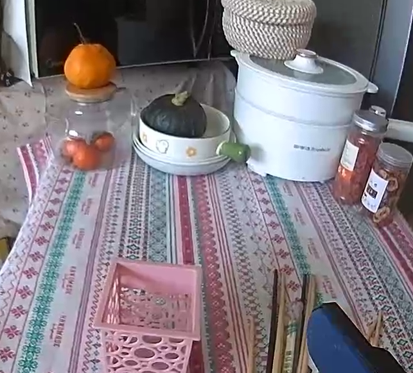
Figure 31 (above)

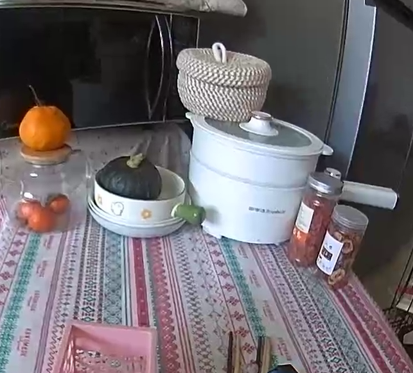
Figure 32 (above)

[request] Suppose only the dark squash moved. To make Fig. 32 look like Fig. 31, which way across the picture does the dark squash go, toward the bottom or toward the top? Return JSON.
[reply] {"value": "toward the top"}
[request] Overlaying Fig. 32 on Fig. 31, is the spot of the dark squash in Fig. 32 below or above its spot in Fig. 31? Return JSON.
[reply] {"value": "below"}
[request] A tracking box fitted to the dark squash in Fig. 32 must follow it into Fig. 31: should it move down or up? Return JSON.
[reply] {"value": "up"}
